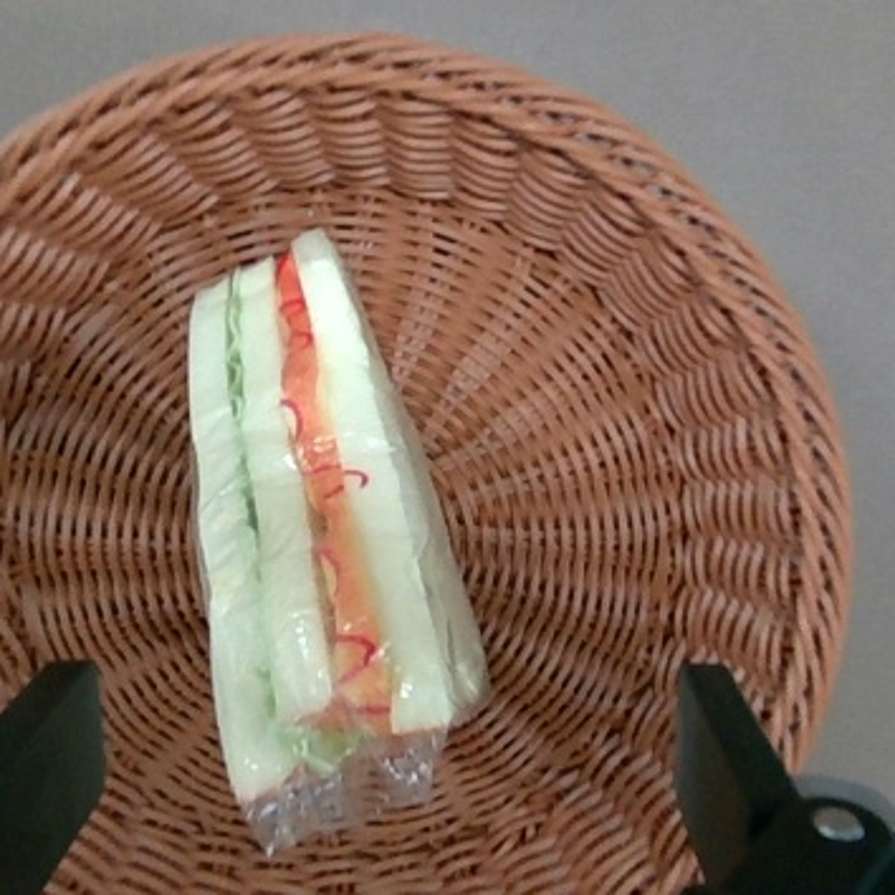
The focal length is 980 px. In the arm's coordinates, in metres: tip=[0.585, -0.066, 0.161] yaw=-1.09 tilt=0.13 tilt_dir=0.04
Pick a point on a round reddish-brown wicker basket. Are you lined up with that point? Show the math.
Round reddish-brown wicker basket: at (600, 355)
Where the gripper would land: (400, 597)
Error right in the picture ≈ 0.063 m
Error up in the picture ≈ 0.048 m
Picture right, in the arm's axes = (cos(yaw), sin(yaw)) = (cos(-1.09), sin(-1.09)) = (0.462, -0.887)
Picture up, in the arm's axes = (-sin(yaw), cos(yaw)) = (0.887, 0.462)
Move = error right × picture right + error up × picture up = 0.063 × (0.462, -0.887) + 0.048 × (0.887, 0.462) = (0.072, -0.034) m
Target = tip + move = (0.585, -0.066) + (0.072, -0.034) = (0.657, -0.100) m
Distance to move = √(0.072² + (-0.034)²) = 0.080 m
Lined up (within 0.02 m)? 0.080 ≥ 0.02, so no
